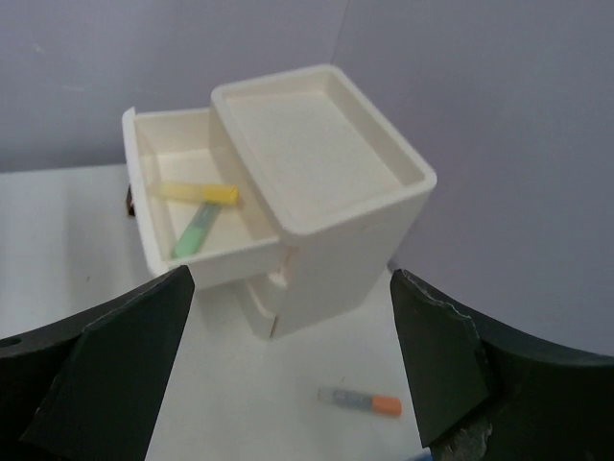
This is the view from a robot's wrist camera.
Relative distance to fingertips: is the yellow highlighter or the orange-tipped marker closer? Reply in plain English.
Closer one's the yellow highlighter.
